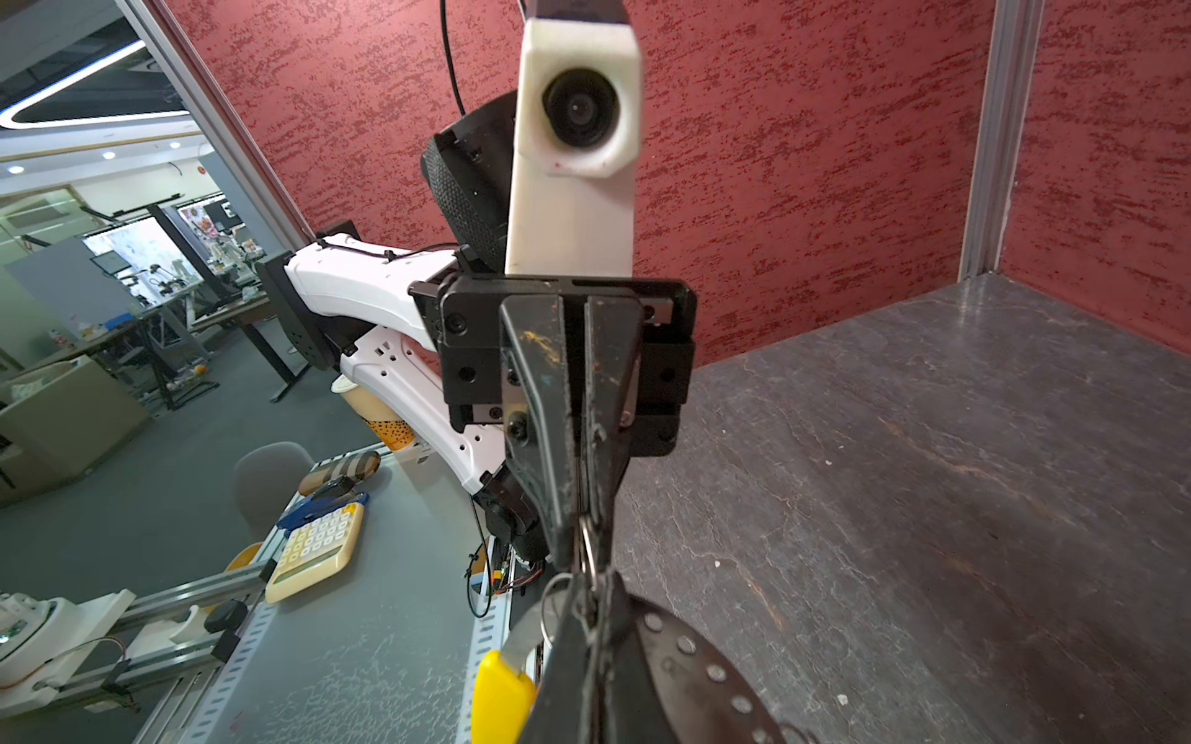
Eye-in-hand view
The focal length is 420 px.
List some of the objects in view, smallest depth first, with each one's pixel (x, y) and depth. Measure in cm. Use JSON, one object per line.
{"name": "yellow calculator", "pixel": [314, 552], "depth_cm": 63.8}
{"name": "blue object", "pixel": [335, 495], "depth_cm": 71.4}
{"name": "gray chair", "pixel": [266, 479], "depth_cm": 99.5}

